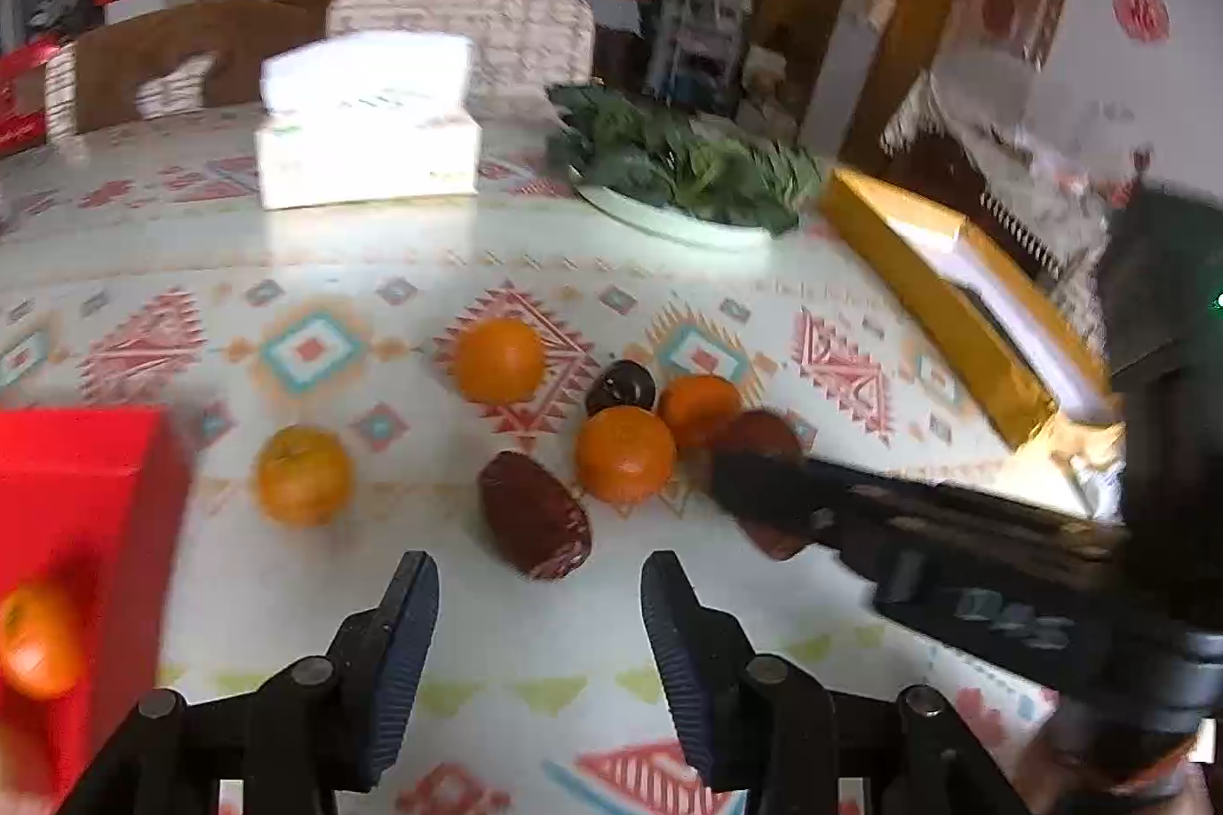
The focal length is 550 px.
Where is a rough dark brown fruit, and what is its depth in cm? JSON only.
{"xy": [541, 531], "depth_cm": 15.6}
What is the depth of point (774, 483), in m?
0.138
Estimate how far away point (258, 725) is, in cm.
6.1
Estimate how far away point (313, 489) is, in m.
0.153
